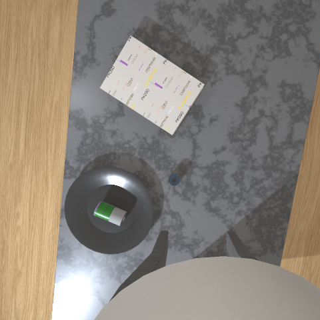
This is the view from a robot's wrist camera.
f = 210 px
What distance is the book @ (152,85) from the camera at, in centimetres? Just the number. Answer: 43
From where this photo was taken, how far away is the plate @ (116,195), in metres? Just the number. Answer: 0.48
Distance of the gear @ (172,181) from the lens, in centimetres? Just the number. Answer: 46
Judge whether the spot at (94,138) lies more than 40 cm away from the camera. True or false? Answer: true
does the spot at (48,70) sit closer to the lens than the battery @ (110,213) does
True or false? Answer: false
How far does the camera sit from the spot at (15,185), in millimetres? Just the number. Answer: 1245
